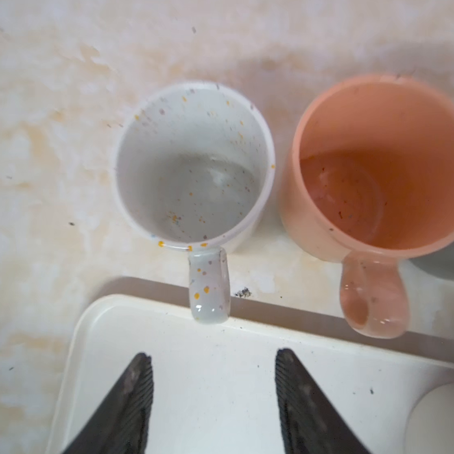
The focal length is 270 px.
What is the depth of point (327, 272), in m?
0.214
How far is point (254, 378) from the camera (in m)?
0.202
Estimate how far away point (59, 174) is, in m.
0.261
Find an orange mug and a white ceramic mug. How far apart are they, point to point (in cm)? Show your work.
Orange mug: pixel (384, 183), depth ≈ 20.7 cm
White ceramic mug: pixel (175, 144), depth ≈ 20.1 cm
Gap in the image plane ≈ 16.0 cm
Depth gap = 20.7 - 20.1 = 0.6 cm
Straight-line distance = √(gap in the image plane² + depth gap²) = √(16.0² + 0.6²) = 16.0 cm
